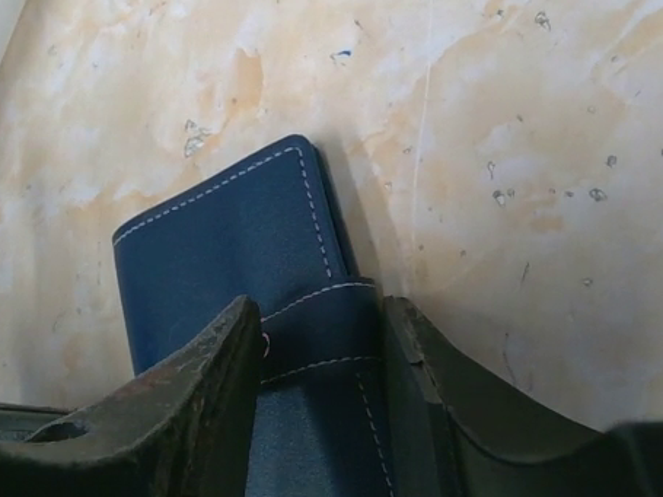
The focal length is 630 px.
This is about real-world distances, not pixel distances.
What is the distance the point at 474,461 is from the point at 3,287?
0.235m

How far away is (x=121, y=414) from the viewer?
0.269 ft

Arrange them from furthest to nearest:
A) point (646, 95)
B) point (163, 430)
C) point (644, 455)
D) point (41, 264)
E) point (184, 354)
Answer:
point (41, 264)
point (646, 95)
point (184, 354)
point (163, 430)
point (644, 455)

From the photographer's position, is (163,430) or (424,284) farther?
(424,284)

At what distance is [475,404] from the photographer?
3.35 inches

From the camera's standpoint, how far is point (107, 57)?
22.9 centimetres

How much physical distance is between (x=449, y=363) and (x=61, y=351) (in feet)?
0.557

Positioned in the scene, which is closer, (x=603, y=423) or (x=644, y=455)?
(x=644, y=455)

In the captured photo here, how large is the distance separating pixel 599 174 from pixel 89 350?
0.171 m

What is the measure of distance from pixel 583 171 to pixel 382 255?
0.052 m

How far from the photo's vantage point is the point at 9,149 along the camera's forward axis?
0.850 feet

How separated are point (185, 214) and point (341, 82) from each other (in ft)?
0.185

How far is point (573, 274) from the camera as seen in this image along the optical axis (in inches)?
5.22

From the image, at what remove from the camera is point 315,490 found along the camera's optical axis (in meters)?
0.147

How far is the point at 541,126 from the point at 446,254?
0.119 ft

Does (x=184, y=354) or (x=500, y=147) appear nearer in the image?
(x=184, y=354)

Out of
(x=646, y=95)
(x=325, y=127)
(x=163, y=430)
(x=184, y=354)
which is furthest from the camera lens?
(x=325, y=127)

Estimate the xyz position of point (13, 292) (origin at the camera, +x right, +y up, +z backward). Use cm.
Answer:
(-12.3, -1.7, -24.6)

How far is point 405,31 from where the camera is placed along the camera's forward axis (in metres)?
0.161

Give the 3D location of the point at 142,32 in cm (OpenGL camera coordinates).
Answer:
(-6.7, 7.6, -22.0)

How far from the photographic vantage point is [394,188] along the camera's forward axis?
15.8cm

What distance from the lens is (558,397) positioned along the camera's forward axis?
132mm

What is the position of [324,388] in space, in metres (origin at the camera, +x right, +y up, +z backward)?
(-0.002, -0.032, -0.146)
